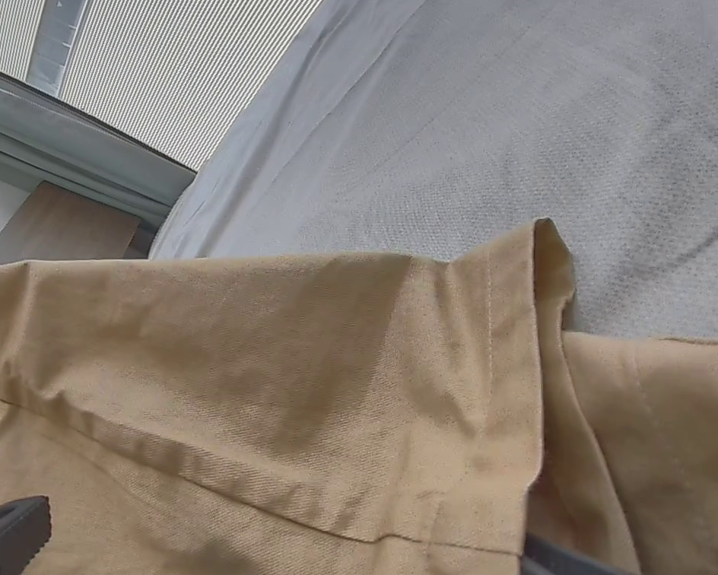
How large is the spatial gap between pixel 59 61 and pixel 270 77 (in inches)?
28.25

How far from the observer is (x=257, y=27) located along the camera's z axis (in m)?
0.947

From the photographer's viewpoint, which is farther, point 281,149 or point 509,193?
point 281,149

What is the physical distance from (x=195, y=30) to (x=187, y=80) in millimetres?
154

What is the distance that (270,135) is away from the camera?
20.63 inches

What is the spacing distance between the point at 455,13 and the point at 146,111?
44.73 inches

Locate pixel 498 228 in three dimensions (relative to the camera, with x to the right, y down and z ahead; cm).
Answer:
(5.6, -2.3, 15.9)

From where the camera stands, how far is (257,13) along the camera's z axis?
3.016ft

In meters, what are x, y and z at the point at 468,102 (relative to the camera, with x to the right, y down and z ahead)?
(0.063, -0.097, 0.207)

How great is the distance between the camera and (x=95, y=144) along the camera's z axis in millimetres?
988

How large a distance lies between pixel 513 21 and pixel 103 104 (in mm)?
1278

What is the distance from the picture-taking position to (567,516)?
0.311 feet

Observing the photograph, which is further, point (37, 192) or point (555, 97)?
point (37, 192)

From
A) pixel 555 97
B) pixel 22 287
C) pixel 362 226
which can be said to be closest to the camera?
pixel 22 287

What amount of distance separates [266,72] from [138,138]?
0.483 meters

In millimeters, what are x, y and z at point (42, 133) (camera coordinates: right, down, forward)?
(-925, -498, 894)

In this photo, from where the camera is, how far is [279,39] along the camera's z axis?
3.202 ft

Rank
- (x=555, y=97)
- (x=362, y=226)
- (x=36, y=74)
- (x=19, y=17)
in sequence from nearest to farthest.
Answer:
(x=555, y=97) → (x=362, y=226) → (x=19, y=17) → (x=36, y=74)

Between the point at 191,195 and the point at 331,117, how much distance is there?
2.552 feet

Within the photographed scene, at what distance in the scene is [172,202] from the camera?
1.176 m

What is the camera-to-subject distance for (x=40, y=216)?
96.8cm

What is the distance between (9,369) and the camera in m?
0.110

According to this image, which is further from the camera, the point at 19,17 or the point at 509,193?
the point at 19,17
